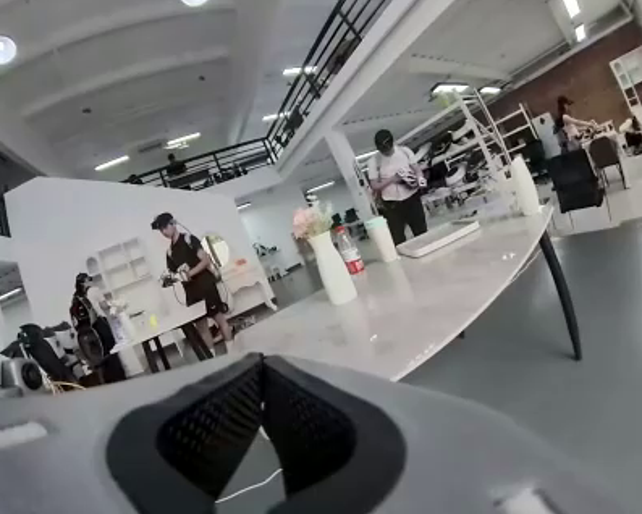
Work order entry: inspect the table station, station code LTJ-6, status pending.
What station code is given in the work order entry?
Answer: The station code given in the work order entry is LTJ-6.
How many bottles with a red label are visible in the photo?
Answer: One bottle.
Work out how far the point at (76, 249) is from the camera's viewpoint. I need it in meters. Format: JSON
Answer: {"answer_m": 2.6}
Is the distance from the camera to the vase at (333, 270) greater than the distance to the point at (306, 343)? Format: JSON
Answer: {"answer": true}
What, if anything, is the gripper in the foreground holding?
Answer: The gripper does not appear to be holding anything.
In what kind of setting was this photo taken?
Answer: The photo was taken in a large indoor workspace with a grey floor and an upper level bordered by black railings.
